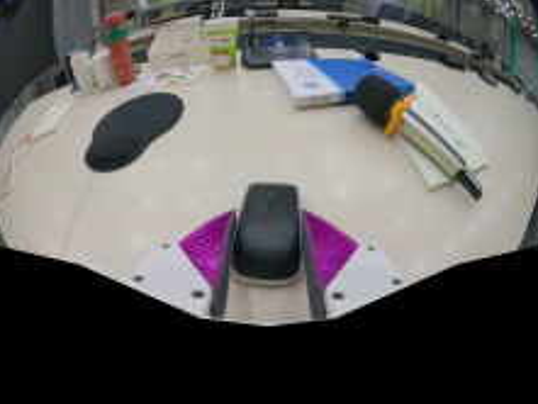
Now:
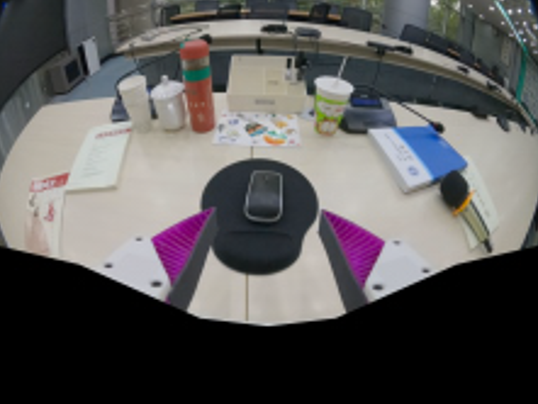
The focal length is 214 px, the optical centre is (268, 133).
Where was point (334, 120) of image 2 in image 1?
[224, 52]
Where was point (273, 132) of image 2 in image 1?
[176, 75]
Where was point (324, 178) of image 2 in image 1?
[200, 100]
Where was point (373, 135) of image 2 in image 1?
[276, 65]
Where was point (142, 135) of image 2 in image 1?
[85, 97]
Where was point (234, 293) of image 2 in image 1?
[81, 185]
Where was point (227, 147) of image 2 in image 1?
[135, 90]
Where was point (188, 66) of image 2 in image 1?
[110, 31]
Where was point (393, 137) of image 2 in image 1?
[300, 65]
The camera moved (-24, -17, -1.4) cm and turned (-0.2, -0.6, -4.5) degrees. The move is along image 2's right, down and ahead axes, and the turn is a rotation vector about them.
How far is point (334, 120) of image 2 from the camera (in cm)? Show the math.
Same point in image 1: (224, 52)
Lens distortion: too large to triangulate
Depth ≈ 48.6 cm
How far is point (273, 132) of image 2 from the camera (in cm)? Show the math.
Same point in image 1: (176, 75)
Lens distortion: too large to triangulate
Depth ≈ 53.5 cm
